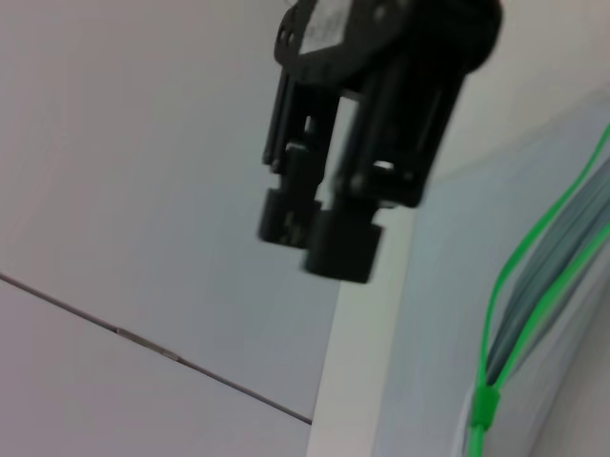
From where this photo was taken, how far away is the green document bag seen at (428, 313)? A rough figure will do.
405 mm
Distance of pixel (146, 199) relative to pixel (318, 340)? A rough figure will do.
181 mm
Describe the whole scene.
A slightly blurred black gripper extends down from the top of the view. On the right are pale, see-through-looking material and two bright green strips that meet at a small green piece. The left side is mostly a plain light grey surface with a thin dark seam running diagonally across it.
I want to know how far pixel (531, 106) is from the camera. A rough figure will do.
431 mm
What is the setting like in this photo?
It is a plain indoor spot with smooth, pale surfaces, one of them crossed by a thin dark seam.
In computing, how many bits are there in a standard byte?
A standard byte has eight bits.
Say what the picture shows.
A black gripper reaches in from the top over pale surfaces, with a translucent greyish item with bright green strips on the right.
